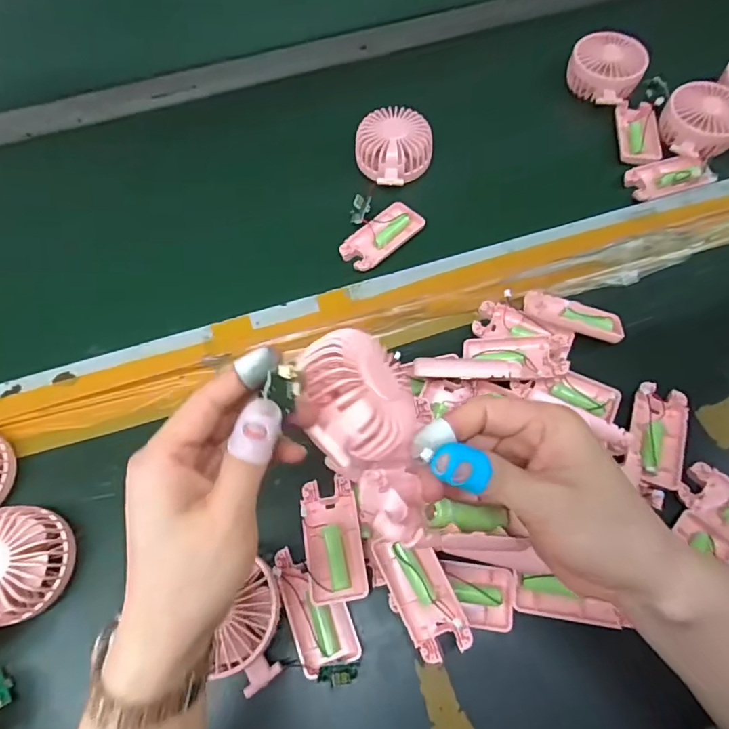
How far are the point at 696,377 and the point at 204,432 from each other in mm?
458

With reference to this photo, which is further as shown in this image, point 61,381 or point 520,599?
point 61,381

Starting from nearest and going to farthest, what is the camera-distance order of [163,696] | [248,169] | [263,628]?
[163,696], [263,628], [248,169]

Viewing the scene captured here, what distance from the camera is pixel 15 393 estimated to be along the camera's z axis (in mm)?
471

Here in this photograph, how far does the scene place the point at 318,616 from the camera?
0.382 meters

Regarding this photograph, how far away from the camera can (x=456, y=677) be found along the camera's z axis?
0.372 metres

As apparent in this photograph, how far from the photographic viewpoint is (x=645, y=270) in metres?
0.524

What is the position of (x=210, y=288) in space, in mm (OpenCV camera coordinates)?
(-203, -99, 645)

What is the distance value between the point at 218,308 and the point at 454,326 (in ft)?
1.062

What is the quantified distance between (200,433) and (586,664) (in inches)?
12.76

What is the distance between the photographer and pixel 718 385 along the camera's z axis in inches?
18.13

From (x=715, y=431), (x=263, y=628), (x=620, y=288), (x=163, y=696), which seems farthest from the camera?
(x=620, y=288)

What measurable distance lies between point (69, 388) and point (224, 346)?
0.152 metres

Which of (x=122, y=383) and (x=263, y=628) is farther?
(x=122, y=383)

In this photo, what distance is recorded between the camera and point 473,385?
0.443 meters

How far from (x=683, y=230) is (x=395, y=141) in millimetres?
327

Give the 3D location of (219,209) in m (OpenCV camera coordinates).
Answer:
(-0.186, -0.199, 0.629)

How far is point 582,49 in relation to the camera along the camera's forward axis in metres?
0.597

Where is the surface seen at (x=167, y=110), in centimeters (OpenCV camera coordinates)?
(-23.8, -30.7, 59.2)

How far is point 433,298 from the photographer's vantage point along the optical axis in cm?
49.6

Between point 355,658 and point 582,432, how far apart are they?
0.841 ft

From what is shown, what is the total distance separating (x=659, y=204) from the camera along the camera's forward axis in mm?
536

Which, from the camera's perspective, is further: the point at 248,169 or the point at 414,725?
the point at 248,169
